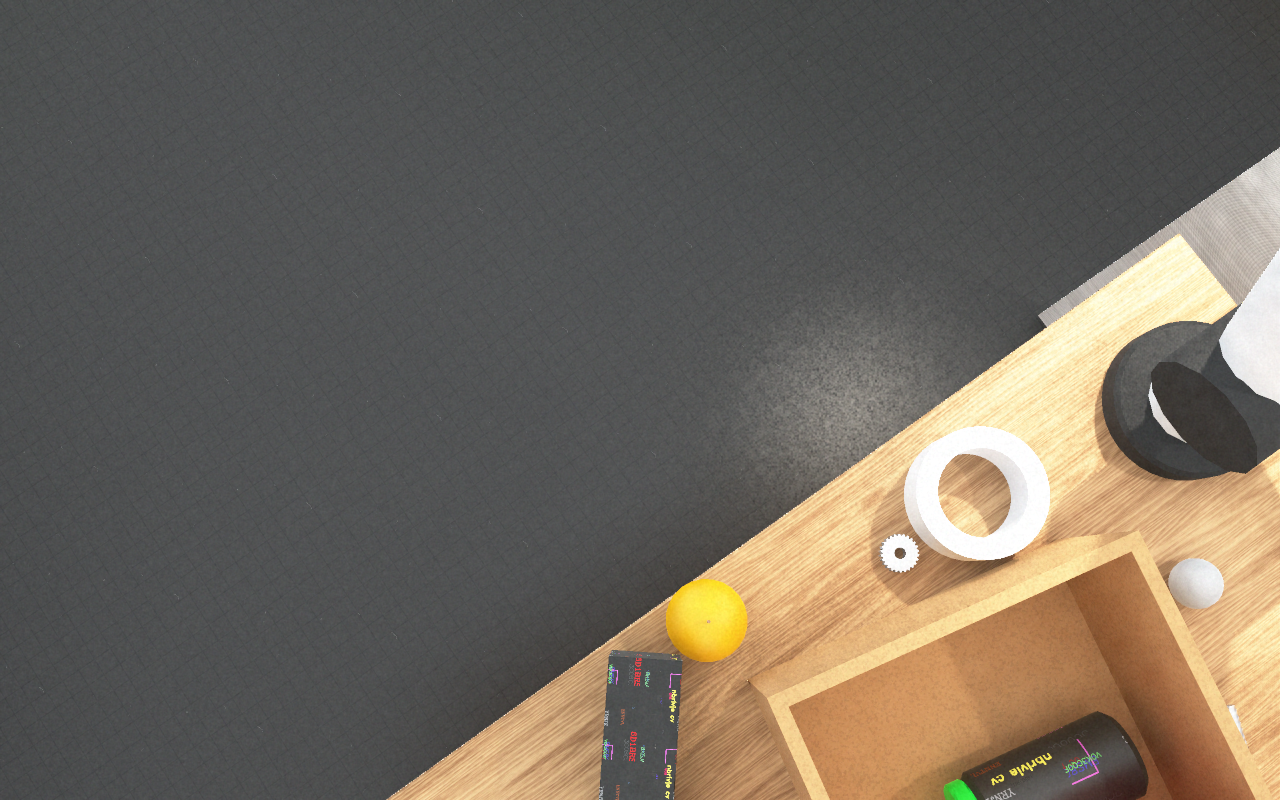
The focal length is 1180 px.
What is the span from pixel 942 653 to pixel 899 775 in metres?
0.11

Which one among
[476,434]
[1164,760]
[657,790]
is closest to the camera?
[657,790]

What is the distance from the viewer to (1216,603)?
40.35 inches

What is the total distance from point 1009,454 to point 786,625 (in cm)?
24.0

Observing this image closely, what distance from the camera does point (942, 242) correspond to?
5.866ft

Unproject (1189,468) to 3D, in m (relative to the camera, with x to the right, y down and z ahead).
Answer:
(0.470, 0.059, 1.008)

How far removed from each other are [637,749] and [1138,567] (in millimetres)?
401

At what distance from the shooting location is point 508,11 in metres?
1.85

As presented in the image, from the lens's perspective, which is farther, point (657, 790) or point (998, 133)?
point (998, 133)

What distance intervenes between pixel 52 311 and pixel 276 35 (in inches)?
21.43

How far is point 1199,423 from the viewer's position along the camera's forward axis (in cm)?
91.6

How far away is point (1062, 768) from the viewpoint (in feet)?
3.07

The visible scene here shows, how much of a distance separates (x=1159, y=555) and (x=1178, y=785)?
19.2cm

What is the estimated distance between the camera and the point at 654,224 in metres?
1.79

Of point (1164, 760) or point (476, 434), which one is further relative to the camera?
point (476, 434)

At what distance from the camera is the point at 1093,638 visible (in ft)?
3.34

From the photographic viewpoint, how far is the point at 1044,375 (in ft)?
3.47

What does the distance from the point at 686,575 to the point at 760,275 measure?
463mm

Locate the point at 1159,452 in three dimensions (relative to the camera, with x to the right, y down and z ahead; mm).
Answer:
(445, 45, 1010)

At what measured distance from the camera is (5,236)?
179.9 cm

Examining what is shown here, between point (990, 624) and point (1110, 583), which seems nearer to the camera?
point (1110, 583)

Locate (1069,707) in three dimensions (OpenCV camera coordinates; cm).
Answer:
(36.7, 26.3, 100.9)

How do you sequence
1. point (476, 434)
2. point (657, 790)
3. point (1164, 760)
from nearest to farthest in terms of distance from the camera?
1. point (657, 790)
2. point (1164, 760)
3. point (476, 434)
